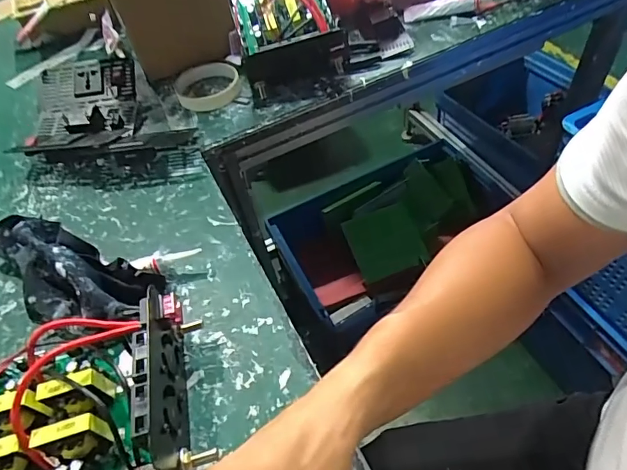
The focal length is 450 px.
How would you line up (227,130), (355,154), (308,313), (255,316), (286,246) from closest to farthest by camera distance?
(255,316) < (227,130) < (286,246) < (308,313) < (355,154)

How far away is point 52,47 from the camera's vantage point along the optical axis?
77.6 centimetres

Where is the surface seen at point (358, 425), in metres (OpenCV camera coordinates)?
(0.023, 0.099, 0.236)

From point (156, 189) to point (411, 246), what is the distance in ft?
2.33

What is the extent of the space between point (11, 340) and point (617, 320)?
0.88 m

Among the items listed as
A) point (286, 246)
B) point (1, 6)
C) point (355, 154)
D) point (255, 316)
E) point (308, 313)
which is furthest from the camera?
point (355, 154)

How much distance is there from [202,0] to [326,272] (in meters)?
0.75

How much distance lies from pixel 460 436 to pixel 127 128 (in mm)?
531

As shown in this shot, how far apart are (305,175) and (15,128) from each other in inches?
40.11

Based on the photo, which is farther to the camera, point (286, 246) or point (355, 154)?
point (355, 154)

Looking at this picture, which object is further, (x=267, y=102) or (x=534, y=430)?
(x=267, y=102)

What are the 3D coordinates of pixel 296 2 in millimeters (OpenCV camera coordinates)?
(-22, -294, 572)

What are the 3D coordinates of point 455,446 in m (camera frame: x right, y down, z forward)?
(0.149, 0.222, 0.475)

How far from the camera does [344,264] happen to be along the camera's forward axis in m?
1.17

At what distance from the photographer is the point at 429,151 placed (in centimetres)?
117.7

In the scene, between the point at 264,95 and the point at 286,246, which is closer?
the point at 264,95

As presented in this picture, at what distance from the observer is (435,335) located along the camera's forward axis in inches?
11.65

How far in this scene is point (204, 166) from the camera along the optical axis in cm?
51.6

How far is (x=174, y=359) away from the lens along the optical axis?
35.0 cm

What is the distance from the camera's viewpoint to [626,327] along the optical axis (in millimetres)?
774

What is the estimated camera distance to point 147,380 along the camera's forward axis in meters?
0.31

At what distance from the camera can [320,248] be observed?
114.3 centimetres

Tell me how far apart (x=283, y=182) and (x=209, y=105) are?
923mm
